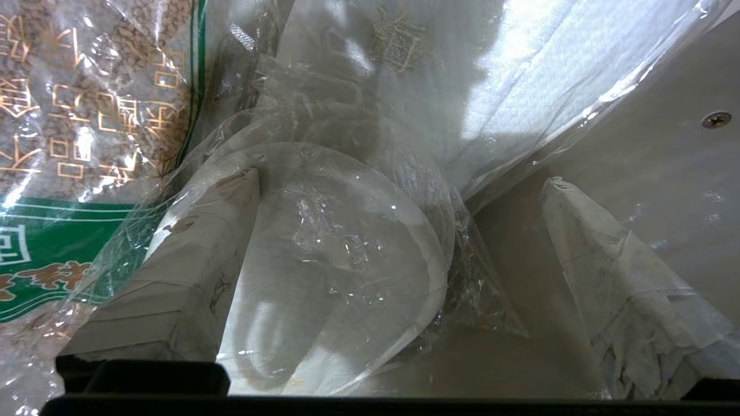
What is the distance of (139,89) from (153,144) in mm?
21

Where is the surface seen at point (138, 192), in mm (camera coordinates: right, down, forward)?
(-91, -7, 146)

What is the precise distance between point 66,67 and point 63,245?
7.0 centimetres

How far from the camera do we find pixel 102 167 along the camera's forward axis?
0.14 m

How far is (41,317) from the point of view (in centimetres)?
16.9

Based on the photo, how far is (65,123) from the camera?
12.4 cm

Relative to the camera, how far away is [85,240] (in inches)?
5.79

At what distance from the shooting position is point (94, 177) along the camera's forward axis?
137 mm

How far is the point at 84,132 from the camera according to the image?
0.13 metres

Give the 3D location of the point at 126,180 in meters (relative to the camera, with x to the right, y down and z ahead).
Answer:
(-0.093, -0.011, 0.142)

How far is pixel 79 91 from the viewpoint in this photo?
12.2cm

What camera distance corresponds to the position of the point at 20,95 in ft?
0.37

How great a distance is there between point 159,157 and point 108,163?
17 millimetres

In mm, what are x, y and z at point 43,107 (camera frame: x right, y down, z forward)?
(-105, -33, 119)

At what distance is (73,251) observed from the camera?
14.9 centimetres

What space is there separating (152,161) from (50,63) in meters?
0.04
